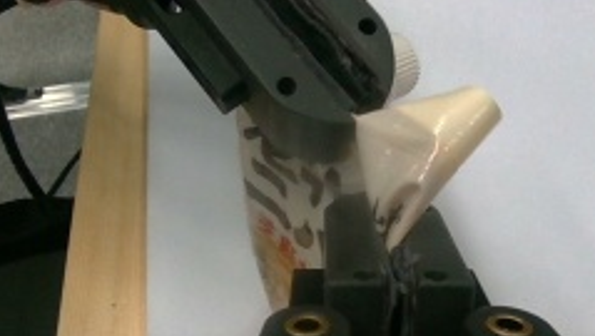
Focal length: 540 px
> The spot at (168, 175) — depth in cm? Leave out the unit.
28.9
> Can you tell how much farther the camera is from the spot at (41, 125) than from the spot at (130, 262) in cm? Leave out the unit.
107.6
> Length of the straight line joining the spot at (41, 125) and the spot at (130, 190) in cm? Leave out the unit.
117.1
> the spot at (130, 190) vs the spot at (563, 307), which is further away
spot at (130, 190)
> Please tell me the depth of the spot at (85, 182) as seen from the camera. I need it in cm. Leave out the unit.
31.0
